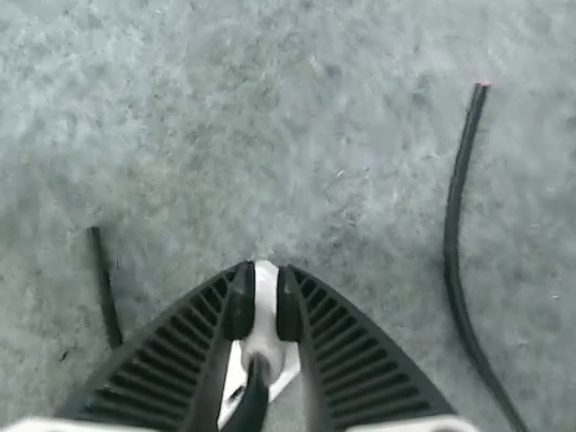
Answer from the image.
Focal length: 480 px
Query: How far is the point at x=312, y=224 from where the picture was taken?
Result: The camera is 15.8 centimetres from the point at x=312, y=224.
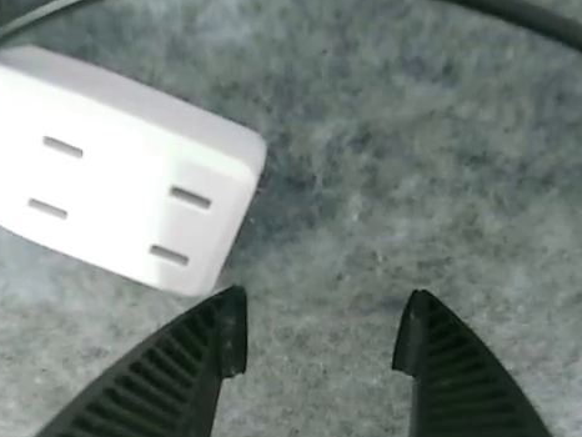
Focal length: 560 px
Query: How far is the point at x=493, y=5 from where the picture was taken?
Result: The camera is 9.8 centimetres from the point at x=493, y=5.
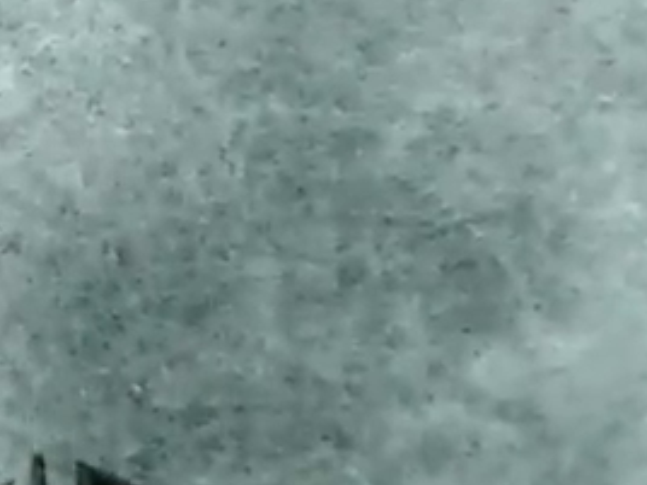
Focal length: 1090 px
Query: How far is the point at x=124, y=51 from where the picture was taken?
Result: The camera is 16.4 centimetres from the point at x=124, y=51.
